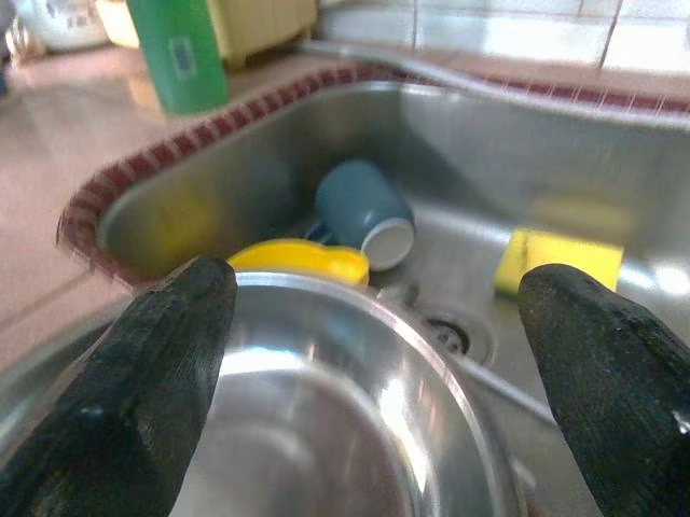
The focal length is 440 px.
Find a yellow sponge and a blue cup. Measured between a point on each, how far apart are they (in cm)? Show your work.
Yellow sponge: pixel (533, 248), depth ≈ 40.2 cm
Blue cup: pixel (368, 218), depth ≈ 39.7 cm
Gap in the image plane ≈ 15.5 cm
Depth gap = 40.2 − 39.7 = 0.5 cm
Distance = √(gap in the image plane² + depth gap²) = √(15.5² + 0.5²) = 15.5 cm
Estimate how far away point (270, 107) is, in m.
0.392
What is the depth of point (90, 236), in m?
0.250
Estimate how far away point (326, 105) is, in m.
0.432
